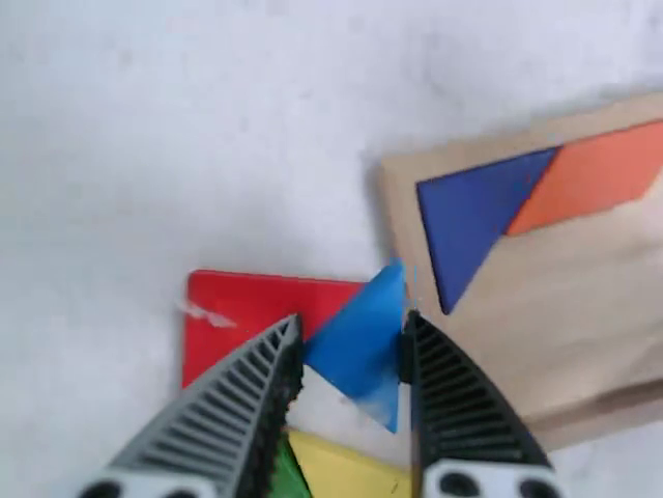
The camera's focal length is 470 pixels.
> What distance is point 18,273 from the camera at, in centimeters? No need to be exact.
16
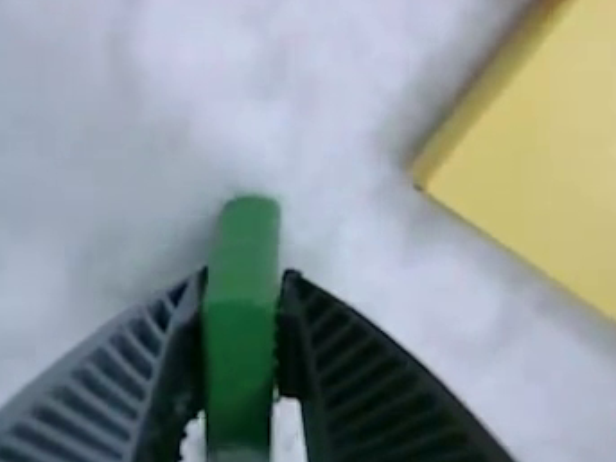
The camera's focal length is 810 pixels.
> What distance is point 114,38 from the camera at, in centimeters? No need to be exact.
11
